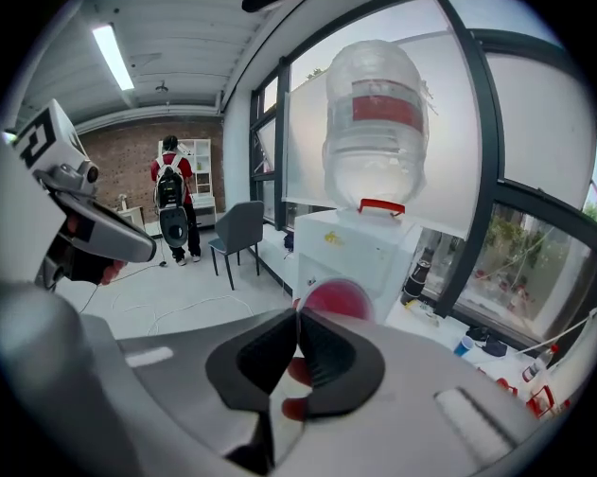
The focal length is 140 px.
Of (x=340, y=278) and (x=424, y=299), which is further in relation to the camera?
(x=424, y=299)

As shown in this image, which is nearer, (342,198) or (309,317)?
(309,317)

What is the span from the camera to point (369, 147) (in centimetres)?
24.0

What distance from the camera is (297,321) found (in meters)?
0.100

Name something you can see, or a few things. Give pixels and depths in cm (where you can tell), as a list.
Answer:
- backpack (170, 200)
- grey chair (237, 232): 103.6 cm
- cup (338, 299): 12.5 cm
- white water dispenser (360, 253)

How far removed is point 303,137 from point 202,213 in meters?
2.547

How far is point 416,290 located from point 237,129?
2770mm

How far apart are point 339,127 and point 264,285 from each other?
53.72 inches

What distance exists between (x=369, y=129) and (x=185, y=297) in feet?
5.348

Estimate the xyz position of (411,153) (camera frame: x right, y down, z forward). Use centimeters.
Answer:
(22.5, -17.0, 21.8)

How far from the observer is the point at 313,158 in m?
1.163

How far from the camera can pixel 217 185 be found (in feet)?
8.907

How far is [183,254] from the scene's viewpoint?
160.2 cm

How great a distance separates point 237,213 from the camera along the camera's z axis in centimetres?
94.8

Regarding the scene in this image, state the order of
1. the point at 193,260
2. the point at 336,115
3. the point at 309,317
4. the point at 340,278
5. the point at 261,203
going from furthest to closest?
the point at 193,260 → the point at 261,203 → the point at 336,115 → the point at 340,278 → the point at 309,317

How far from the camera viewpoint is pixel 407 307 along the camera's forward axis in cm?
60.2

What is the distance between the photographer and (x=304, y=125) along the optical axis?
114.4 centimetres

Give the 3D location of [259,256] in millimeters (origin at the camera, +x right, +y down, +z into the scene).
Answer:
(-459, 219, 1655)
